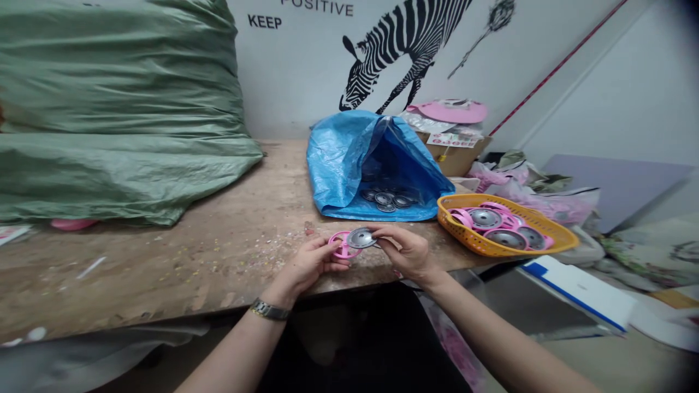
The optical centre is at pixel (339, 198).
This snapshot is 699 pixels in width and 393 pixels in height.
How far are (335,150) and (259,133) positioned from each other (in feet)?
2.597

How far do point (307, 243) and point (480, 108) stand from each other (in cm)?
144.7

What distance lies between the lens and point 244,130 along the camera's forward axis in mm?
805

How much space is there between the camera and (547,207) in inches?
36.17

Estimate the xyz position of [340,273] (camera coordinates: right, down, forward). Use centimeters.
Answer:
(0.2, 18.9, 33.1)

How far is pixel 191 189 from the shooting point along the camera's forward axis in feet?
1.610

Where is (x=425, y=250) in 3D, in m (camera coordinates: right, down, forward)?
(0.125, 0.099, 0.251)

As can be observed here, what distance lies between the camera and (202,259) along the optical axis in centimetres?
34.3

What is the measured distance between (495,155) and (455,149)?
1326mm

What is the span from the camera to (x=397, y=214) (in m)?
0.509

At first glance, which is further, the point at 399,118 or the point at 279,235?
the point at 399,118

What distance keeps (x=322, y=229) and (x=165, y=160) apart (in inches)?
20.85

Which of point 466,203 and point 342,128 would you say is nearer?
point 466,203

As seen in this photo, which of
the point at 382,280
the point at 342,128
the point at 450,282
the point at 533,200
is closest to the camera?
the point at 450,282

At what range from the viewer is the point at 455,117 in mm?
1000

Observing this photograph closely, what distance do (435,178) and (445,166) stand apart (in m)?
0.767

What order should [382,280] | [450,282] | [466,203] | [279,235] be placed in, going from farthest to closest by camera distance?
[466,203] > [279,235] > [382,280] > [450,282]

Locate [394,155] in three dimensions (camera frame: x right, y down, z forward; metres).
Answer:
(0.225, -0.235, 0.712)

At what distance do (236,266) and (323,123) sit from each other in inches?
31.52

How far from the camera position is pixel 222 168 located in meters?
0.581

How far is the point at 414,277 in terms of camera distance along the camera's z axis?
25.5 centimetres

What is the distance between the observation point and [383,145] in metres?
0.746

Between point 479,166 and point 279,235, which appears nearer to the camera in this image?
point 279,235
